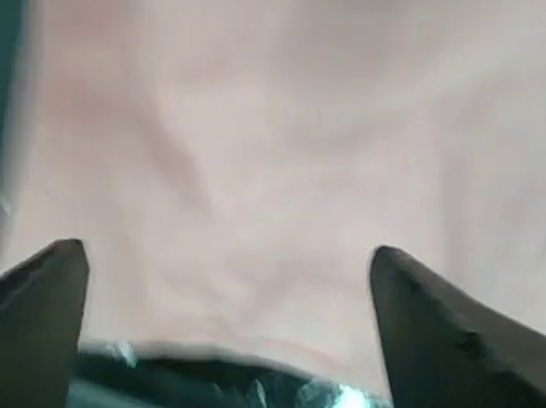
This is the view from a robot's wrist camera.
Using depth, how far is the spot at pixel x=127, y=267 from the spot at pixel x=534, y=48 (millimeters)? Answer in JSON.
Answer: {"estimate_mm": 179}
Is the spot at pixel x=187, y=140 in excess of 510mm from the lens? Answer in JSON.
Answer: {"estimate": false}
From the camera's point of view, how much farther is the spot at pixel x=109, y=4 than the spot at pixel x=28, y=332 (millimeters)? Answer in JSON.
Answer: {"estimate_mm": 145}
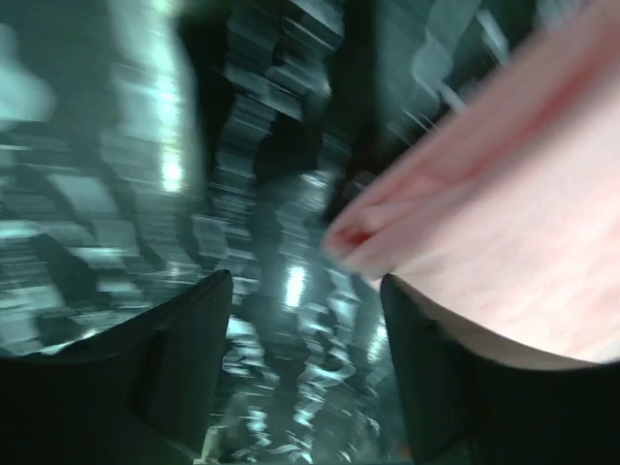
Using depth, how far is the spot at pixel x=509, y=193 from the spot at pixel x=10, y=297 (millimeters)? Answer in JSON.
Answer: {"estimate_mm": 219}
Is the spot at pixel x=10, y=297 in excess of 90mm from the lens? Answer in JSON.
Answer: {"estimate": true}
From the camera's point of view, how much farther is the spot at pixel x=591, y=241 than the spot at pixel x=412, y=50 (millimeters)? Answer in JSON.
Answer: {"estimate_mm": 43}
